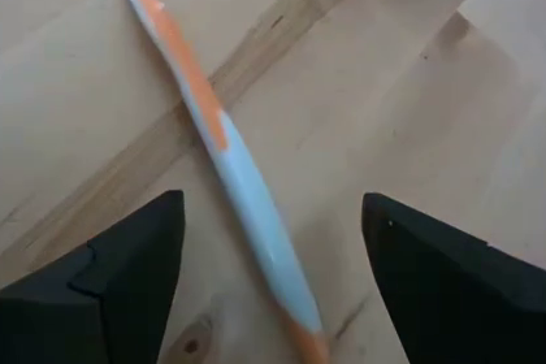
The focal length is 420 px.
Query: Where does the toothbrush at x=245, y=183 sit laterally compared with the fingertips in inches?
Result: left by 0.3 in
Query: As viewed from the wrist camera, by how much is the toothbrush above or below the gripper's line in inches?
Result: up by 0.2 in
